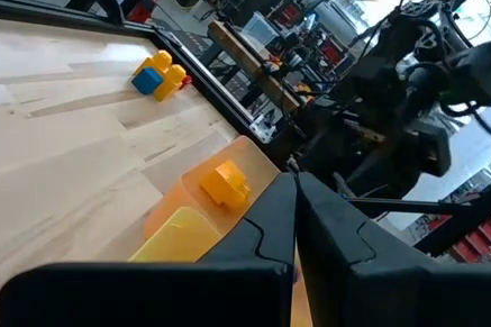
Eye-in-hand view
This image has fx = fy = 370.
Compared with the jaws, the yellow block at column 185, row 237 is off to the left.
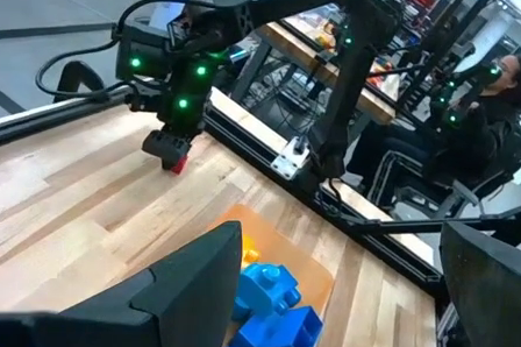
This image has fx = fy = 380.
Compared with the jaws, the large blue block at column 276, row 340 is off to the left.
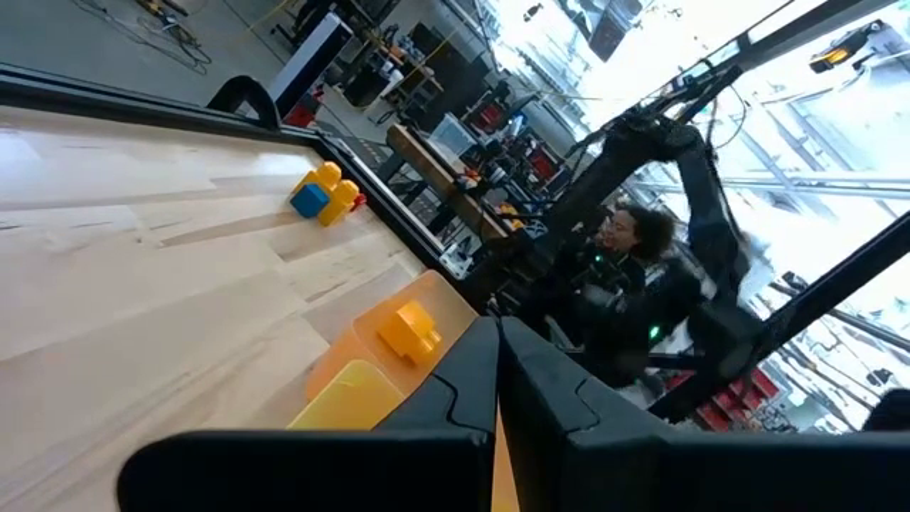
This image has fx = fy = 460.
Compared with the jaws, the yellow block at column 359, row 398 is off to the left.
